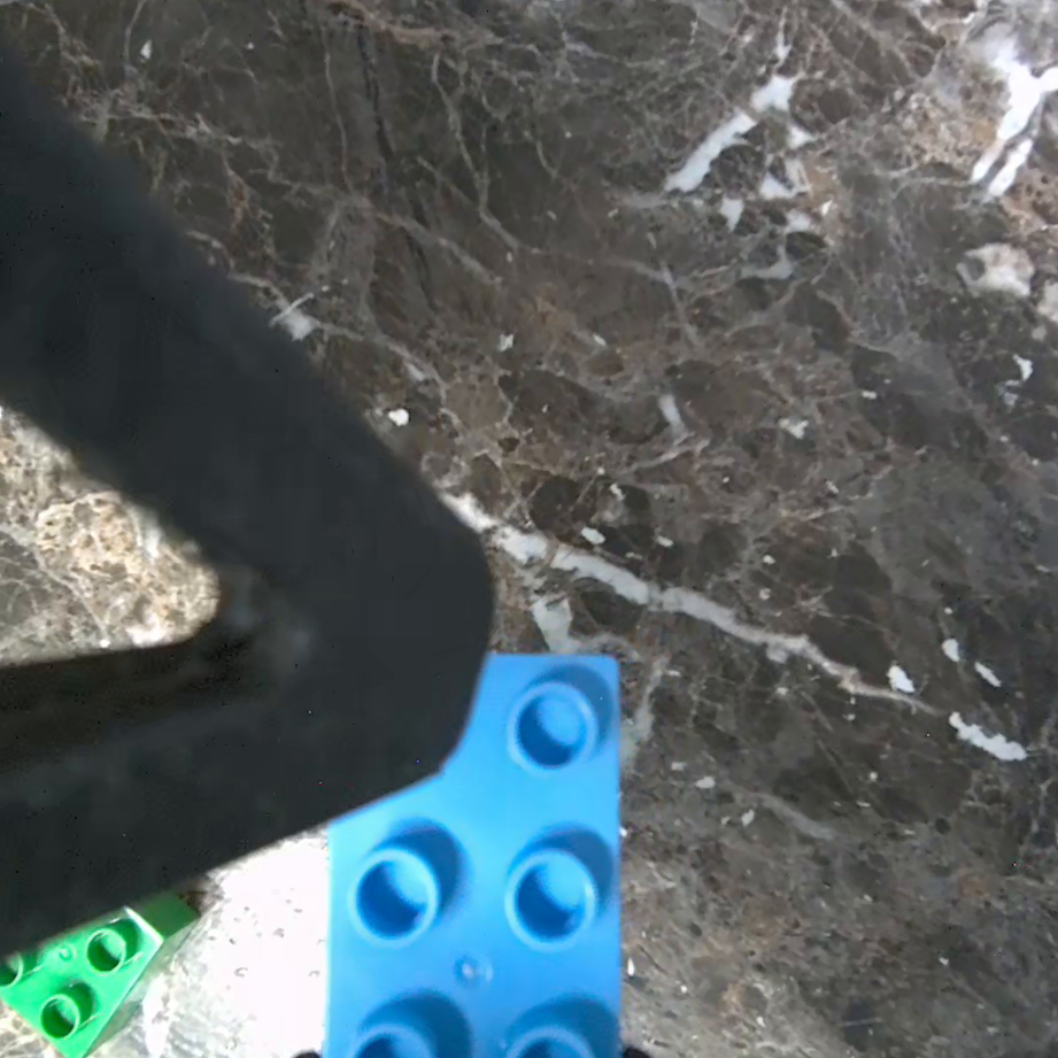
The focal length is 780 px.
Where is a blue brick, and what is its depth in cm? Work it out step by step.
Location: (477, 963)
Edges: (329, 985), (622, 985)
Span in the image = 622 - 329 = 293 px
Real span ≈ 3.0 cm
Distance = focal length * real span / span in the image = 780 * 3.0 / 293 = 8.0 cm
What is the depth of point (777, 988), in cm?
17.5
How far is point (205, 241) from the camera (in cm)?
19.8
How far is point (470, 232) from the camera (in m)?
0.193
